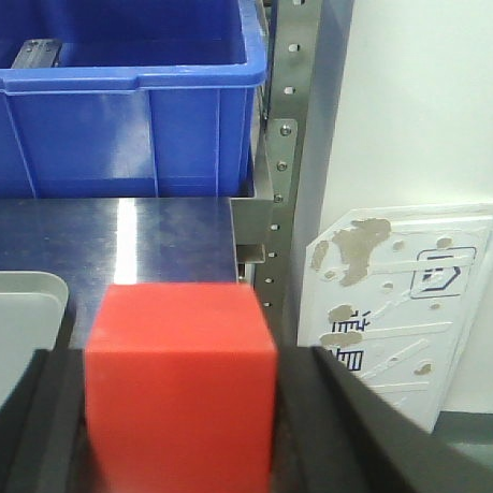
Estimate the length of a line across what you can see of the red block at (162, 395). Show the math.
Actual span ≈ 3.3 cm
Edge pixels: (86, 395), (274, 395)
Span in the image = 274 - 86 = 188 px
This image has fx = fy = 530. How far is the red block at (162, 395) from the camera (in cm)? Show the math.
Distance from the camera = focal length × actual span / span in the image = 530 × 3.3 / 188 = 9.3 cm
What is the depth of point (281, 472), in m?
0.092
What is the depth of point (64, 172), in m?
0.566
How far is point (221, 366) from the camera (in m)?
0.092
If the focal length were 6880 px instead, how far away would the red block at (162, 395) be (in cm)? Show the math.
Distance from the camera = focal length × actual span / span in the image = 6880 × 3.3 / 188 = 120.8 cm
